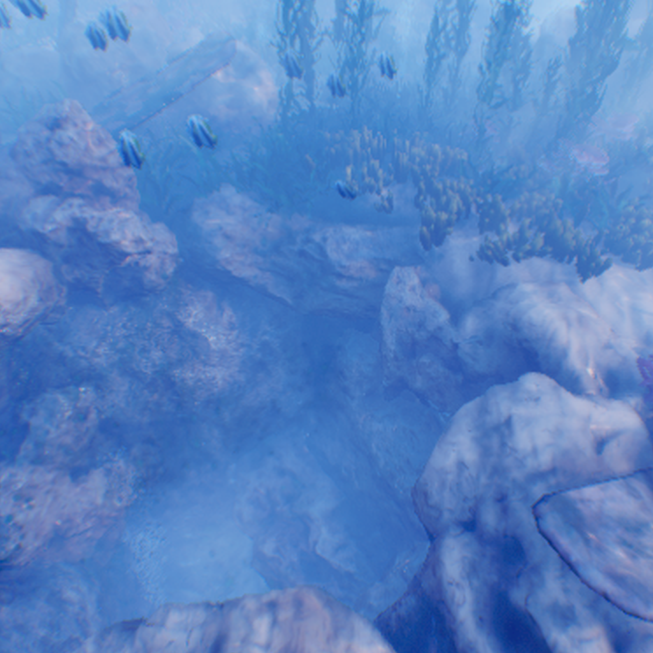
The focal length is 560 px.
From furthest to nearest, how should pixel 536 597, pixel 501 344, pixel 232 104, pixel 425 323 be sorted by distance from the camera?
1. pixel 232 104
2. pixel 425 323
3. pixel 501 344
4. pixel 536 597

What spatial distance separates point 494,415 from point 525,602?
9.39 feet

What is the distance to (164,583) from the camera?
15734 mm

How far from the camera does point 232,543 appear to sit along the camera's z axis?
16973 mm

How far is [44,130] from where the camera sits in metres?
10.8

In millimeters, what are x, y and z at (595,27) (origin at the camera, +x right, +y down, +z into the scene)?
(6407, -7059, 12767)

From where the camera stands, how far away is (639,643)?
236 inches

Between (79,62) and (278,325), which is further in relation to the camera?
(79,62)

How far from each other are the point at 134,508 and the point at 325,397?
5.23 metres

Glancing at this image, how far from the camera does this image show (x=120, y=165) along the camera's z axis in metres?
11.5

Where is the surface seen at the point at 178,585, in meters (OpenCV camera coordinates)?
(-3.96, 7.11, 15.80)

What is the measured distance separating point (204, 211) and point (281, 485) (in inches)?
267

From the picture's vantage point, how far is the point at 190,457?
13473mm

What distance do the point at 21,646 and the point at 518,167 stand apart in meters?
13.4

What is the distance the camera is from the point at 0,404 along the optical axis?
10624 millimetres

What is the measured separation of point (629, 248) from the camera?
11757 mm

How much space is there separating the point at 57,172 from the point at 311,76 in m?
7.24

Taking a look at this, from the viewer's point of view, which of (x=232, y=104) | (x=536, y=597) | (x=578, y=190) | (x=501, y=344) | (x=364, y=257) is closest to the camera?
(x=536, y=597)

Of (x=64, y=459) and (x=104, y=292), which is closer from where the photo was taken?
(x=64, y=459)

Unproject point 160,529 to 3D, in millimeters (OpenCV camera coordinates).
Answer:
(-4275, 5371, 15293)

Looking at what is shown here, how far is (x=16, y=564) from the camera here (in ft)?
31.8

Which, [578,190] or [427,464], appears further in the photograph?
[578,190]

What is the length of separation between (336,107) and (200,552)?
45.6ft
